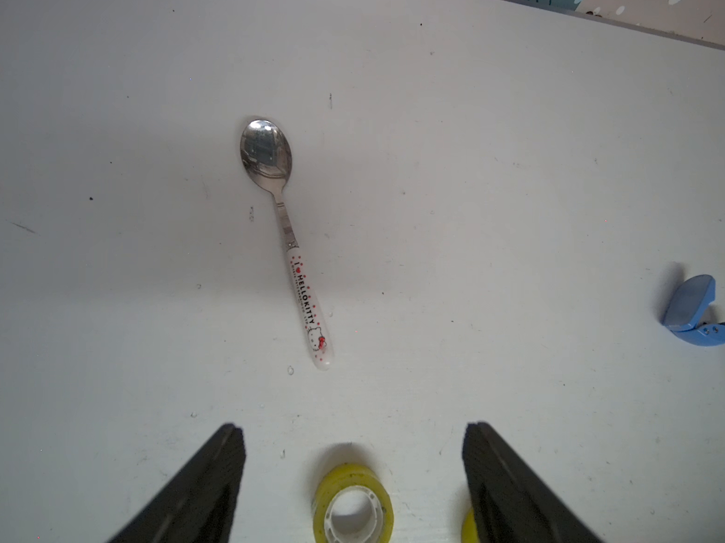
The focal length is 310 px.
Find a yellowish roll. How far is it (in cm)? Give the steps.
Pixel: (347, 478)
Edges: (312, 503), (390, 503)
Apparent span = 390 − 312 = 78 px
Actual span ≈ 4.8 cm
Depth = focal length × actual span / apparent span = 310 × 4.8 / 78 = 19.1 cm
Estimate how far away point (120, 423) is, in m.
0.19
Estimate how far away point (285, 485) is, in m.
0.20
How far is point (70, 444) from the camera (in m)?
0.18
